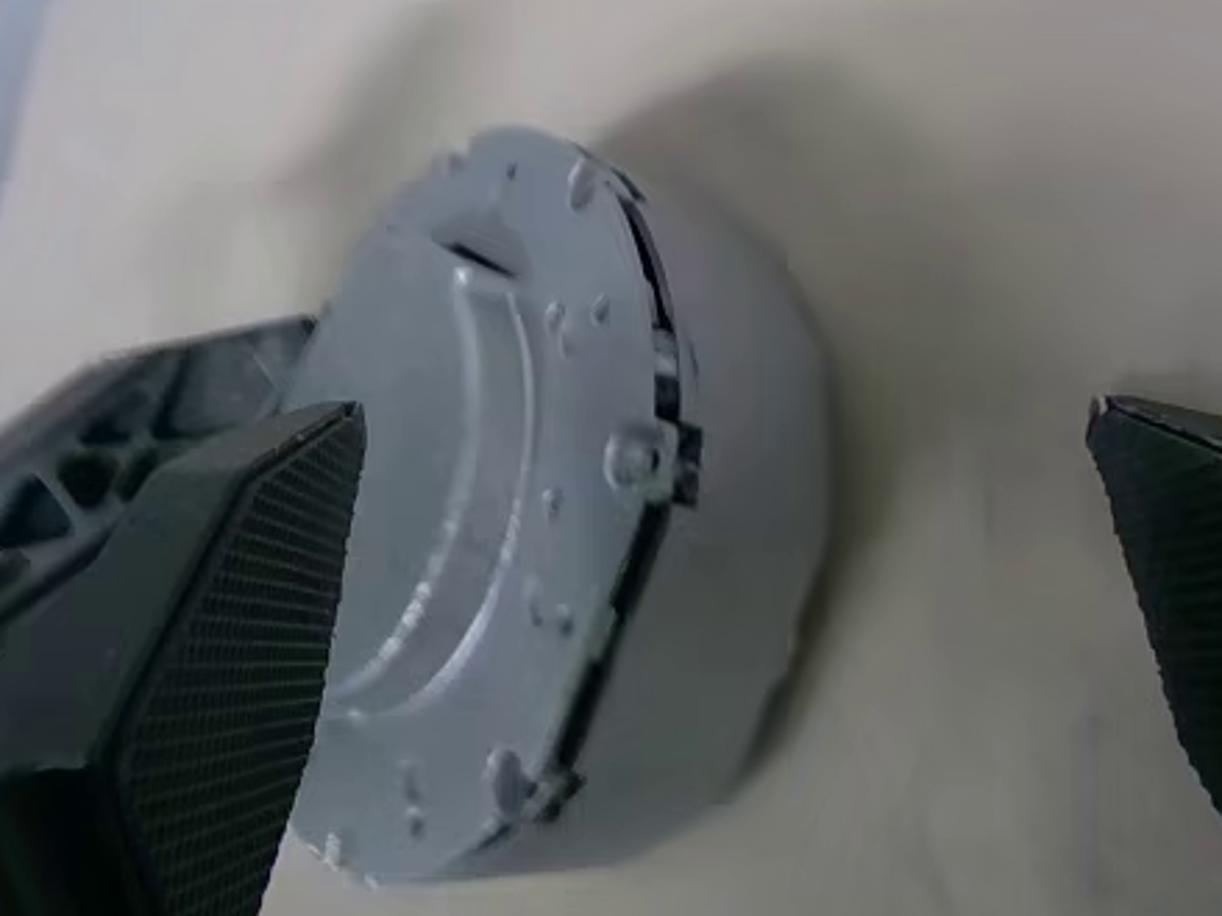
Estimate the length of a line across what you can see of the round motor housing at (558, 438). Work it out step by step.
True size ≈ 7.9 cm
Opposite edges: (554, 139), (564, 863)
Size in pixels = √((564 - 554)² + (863 - 139)²) = 724 px
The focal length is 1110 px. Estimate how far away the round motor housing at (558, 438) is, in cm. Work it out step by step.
Depth = focal length · true size / size in pixels = 1110 · 7.9 / 724 = 12.1 cm
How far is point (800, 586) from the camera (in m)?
0.120
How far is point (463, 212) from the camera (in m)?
0.140
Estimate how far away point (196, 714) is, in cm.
6.3
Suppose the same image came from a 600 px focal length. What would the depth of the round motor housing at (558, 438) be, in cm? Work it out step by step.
Depth = focal length · true size / size in pixels = 600 · 7.9 / 724 = 6.5 cm
